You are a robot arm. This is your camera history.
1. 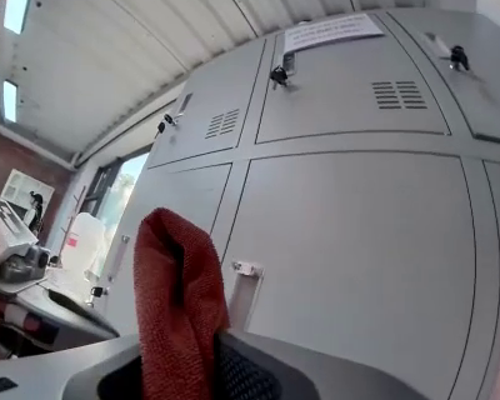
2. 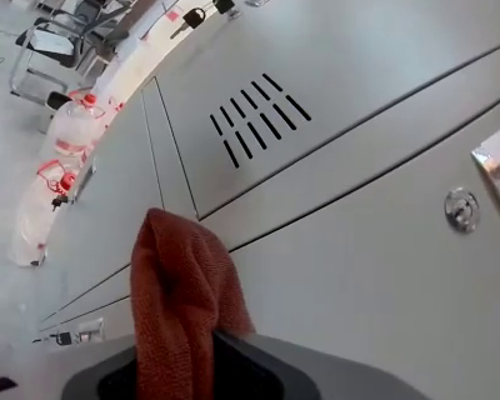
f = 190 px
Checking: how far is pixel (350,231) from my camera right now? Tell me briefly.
About 0.10 meters from the camera.
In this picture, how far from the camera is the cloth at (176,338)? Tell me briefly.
About 0.06 meters from the camera.
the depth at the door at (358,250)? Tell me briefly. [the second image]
Close to 0.09 meters.
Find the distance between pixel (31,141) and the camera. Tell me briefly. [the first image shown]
Approximately 2.36 meters.
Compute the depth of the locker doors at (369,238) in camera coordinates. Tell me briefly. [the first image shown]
About 0.17 meters.
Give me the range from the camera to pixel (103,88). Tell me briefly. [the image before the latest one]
About 1.83 meters from the camera.
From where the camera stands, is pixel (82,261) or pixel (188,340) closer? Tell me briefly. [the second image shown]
The closer one is pixel (188,340).
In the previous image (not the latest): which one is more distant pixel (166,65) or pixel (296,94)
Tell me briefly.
It would be pixel (166,65).
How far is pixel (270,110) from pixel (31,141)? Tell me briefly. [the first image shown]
I'd say 5.15 meters.
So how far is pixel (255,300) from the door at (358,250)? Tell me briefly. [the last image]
~0.06 meters
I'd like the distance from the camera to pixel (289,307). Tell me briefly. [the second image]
0.10 meters.
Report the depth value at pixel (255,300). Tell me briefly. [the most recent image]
0.10 meters, roughly.
